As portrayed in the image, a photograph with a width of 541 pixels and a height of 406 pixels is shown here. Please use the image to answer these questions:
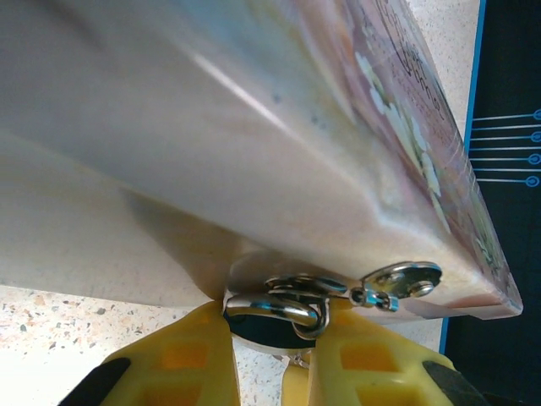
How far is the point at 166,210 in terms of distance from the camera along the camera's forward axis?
0.056 m

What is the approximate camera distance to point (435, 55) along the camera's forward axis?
43.5 centimetres

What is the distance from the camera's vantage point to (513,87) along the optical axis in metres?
0.568

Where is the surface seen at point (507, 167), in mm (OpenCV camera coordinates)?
(408, -60, 561)

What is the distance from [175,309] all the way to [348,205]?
164 mm

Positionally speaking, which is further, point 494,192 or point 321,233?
point 494,192

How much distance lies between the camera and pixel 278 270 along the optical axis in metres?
0.072

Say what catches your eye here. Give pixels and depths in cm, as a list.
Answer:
- tin [254,126]: 4.2 cm

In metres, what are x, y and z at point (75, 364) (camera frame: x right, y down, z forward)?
(-0.092, 0.077, 0.154)

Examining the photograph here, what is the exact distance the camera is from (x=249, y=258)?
6.9 centimetres

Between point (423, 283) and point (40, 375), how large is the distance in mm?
164

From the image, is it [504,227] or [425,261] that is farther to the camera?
[504,227]

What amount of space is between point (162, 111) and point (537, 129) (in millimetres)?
683

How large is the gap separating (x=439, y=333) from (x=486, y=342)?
0.309ft

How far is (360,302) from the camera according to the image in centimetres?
7.5

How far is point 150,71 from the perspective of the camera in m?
0.036

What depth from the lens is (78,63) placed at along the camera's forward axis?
35 millimetres

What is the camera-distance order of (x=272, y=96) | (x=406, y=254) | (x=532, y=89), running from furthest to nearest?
1. (x=532, y=89)
2. (x=406, y=254)
3. (x=272, y=96)
